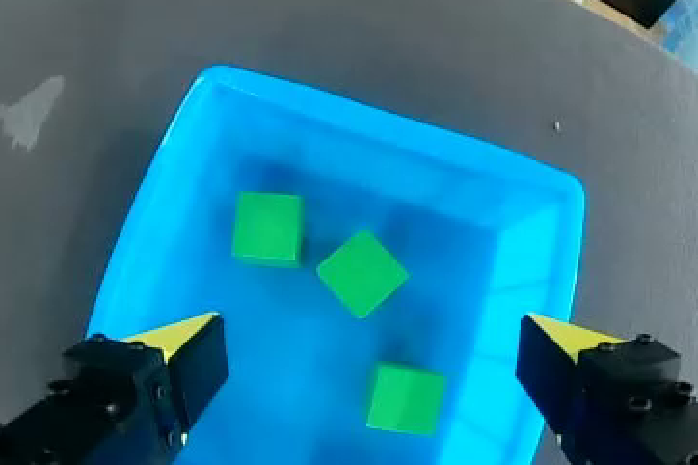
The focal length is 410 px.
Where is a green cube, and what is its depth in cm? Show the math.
Location: (363, 273)
Edge pixels: (340, 248), (385, 299)
Apparent size = √((385 - 340)² + (299 - 248)²) = 68 px
Physical size ≈ 2.8 cm
Depth = focal length · physical size / apparent size = 410 · 2.8 / 68 = 16.9 cm
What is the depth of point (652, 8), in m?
1.206
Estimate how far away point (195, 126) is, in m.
0.151
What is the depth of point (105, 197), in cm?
19.9
